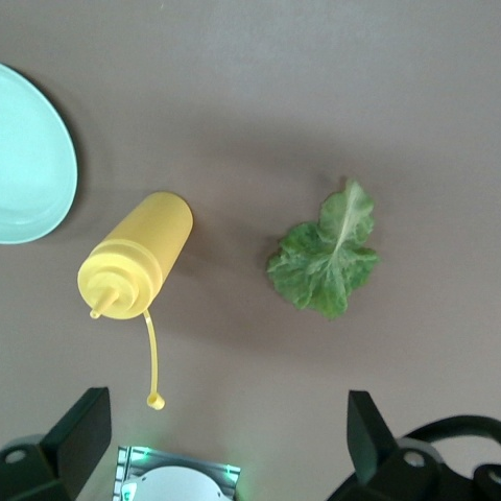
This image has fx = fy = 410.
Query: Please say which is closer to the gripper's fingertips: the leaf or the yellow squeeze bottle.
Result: the yellow squeeze bottle
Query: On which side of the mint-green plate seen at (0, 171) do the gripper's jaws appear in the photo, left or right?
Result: right
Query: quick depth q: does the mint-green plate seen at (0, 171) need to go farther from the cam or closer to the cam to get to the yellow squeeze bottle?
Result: closer
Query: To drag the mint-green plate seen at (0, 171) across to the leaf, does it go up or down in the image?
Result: down
